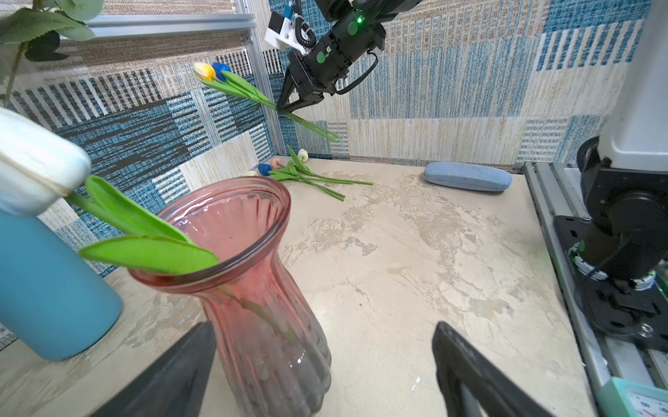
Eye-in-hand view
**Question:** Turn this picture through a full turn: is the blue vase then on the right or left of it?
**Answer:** Left.

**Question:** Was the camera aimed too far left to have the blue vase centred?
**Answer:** No.

